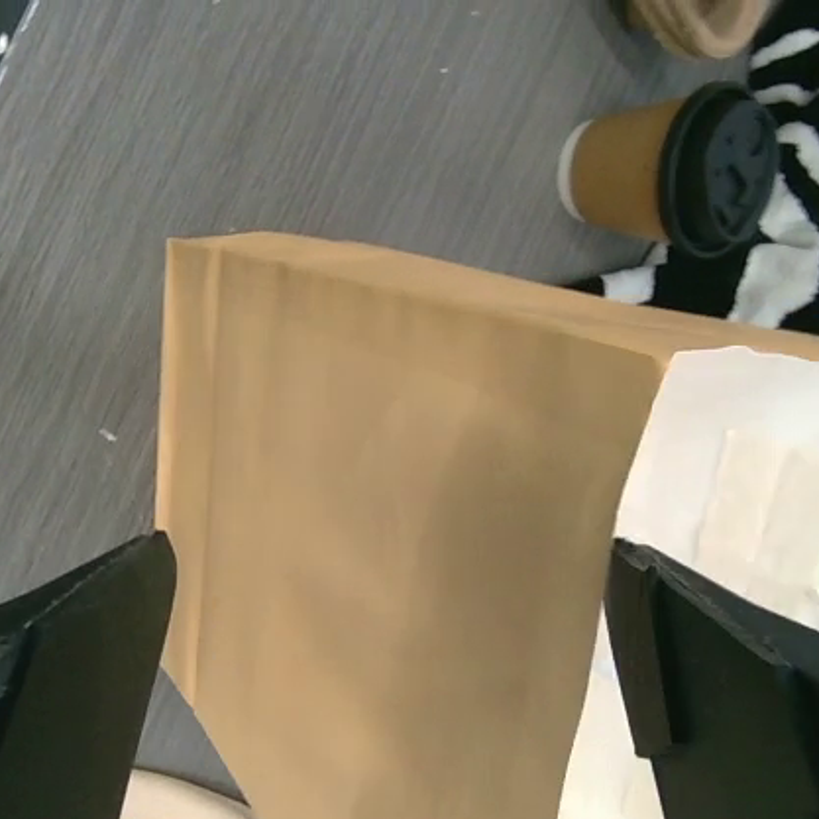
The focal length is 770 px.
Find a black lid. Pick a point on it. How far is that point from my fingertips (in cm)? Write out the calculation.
Where the fingertips would meet: at (389, 563), depth ≈ 14.9 cm
Black lid: at (721, 152), depth ≈ 38.7 cm
Ahead = object depth - fingertip depth = 38.7 - 14.9 = 23.8 cm
Right of the fingertips ≈ 16.4 cm
Down from the fingertips ≈ -18.0 cm
Straight-line distance = sqrt(ahead^2 + right^2 + down^2) = sqrt(23.8^2 + 16.4^2 + (-18.0)^2) = 34.0 cm
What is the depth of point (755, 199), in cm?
41.7
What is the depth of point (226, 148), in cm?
34.5
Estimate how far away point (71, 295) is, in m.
0.325
